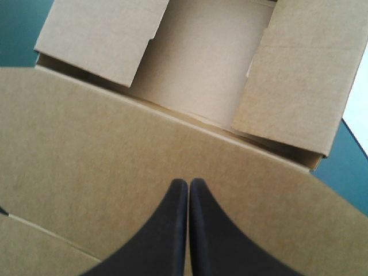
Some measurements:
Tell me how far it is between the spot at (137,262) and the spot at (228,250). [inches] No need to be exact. Around 1 in.
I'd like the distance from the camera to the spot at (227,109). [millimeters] Around 345 mm.
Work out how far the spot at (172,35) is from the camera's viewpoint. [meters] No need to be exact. Around 0.37 m.
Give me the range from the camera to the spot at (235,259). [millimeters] Around 65 mm.
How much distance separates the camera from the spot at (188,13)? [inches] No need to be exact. Around 15 in.
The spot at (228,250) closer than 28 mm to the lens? No.
